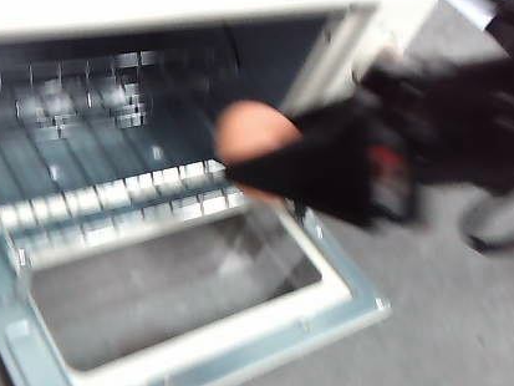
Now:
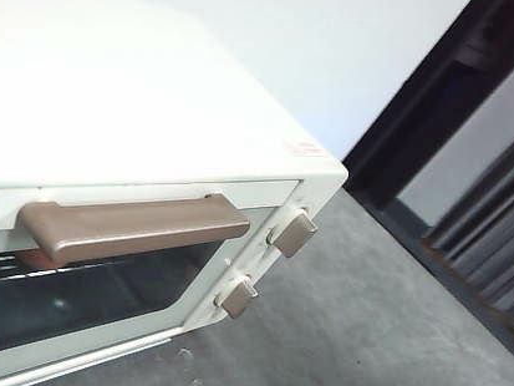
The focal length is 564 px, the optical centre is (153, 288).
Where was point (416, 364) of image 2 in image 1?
out of view
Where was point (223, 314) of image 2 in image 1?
hidden
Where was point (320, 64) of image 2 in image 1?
out of view
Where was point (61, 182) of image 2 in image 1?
[124, 8]
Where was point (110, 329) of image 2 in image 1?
[199, 167]
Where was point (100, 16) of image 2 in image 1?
out of view
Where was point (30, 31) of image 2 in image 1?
out of view
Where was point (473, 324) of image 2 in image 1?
out of view
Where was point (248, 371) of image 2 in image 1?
hidden
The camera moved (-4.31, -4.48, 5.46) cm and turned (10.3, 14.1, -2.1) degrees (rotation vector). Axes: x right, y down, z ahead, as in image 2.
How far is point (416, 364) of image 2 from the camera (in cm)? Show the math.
In image 1: out of view, so can't triangulate
Depth ≈ 71.6 cm
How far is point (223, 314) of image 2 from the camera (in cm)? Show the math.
In image 1: hidden, so can't triangulate
Depth ≈ 52.2 cm
